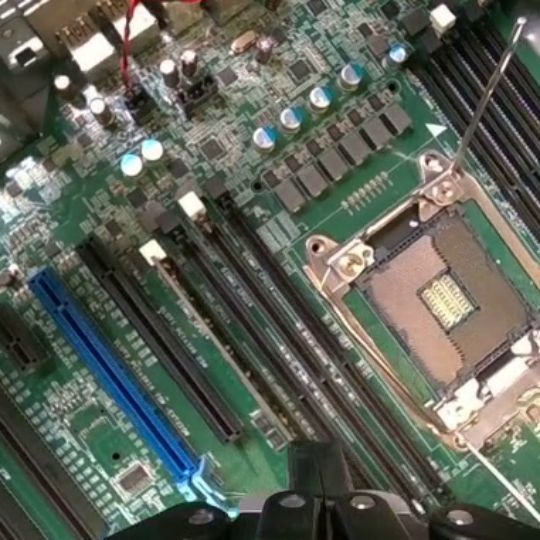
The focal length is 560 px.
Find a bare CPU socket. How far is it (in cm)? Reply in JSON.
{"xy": [444, 302], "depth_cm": 21.8}
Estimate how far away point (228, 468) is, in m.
0.209
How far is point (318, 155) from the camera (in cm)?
21.6
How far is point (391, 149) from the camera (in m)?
0.219
